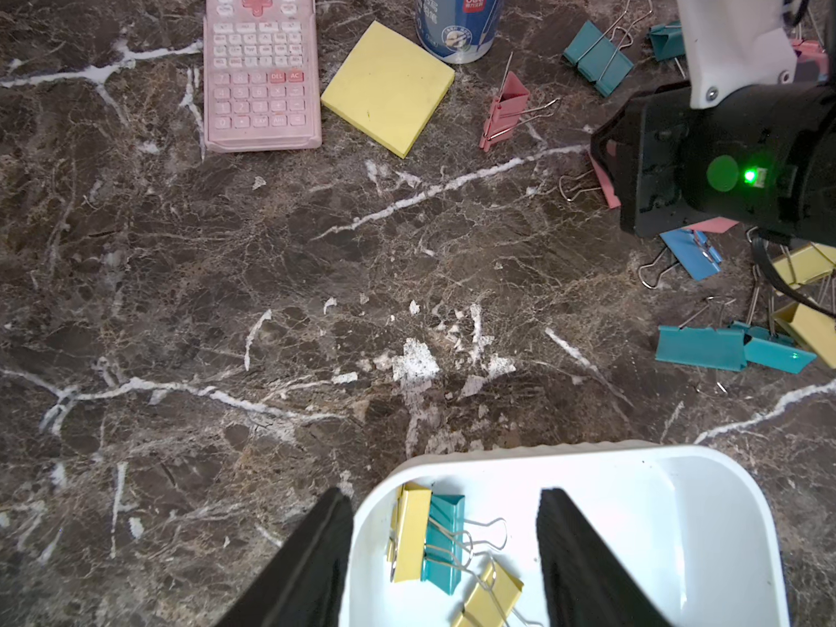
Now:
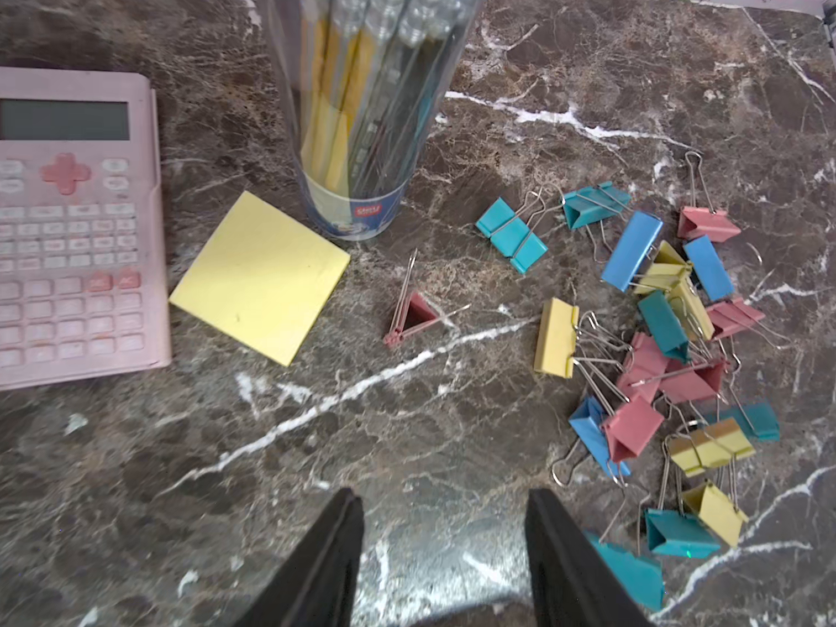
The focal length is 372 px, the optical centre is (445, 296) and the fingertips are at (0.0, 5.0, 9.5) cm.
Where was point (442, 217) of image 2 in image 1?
[533, 48]
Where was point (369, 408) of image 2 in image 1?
[467, 199]
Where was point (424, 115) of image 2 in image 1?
out of view
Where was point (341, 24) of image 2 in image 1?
out of view
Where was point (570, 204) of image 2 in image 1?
[659, 33]
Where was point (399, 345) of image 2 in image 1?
[493, 151]
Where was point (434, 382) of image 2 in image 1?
[523, 184]
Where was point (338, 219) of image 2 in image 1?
[448, 21]
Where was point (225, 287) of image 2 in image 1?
[359, 90]
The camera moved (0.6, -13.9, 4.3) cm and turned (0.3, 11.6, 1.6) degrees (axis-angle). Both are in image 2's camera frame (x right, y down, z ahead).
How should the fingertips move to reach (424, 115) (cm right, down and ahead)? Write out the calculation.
Match in image 1: out of view, so can't triangulate
Depth ≈ 14.0 cm
Right of the camera ≈ -0.8 cm
Down from the camera ≈ -6.4 cm
From the fingertips = (right, down, depth) − fingertips = (-0.8, -6.4, 14.0) − (0.0, 5.0, 9.5) = (-0.8, -11.4, 4.5) cm
Between the fingers? no
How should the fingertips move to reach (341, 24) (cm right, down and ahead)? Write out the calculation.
Match in image 1: out of view, so can't triangulate
Depth ≈ 9.1 cm
Right of the camera ≈ -2.5 cm
Down from the camera ≈ -6.2 cm
From the fingertips = (right, down, depth) − fingertips = (-2.5, -6.2, 9.1) − (0.0, 5.0, 9.5) = (-2.5, -11.2, -0.4) cm
Between the fingers? no
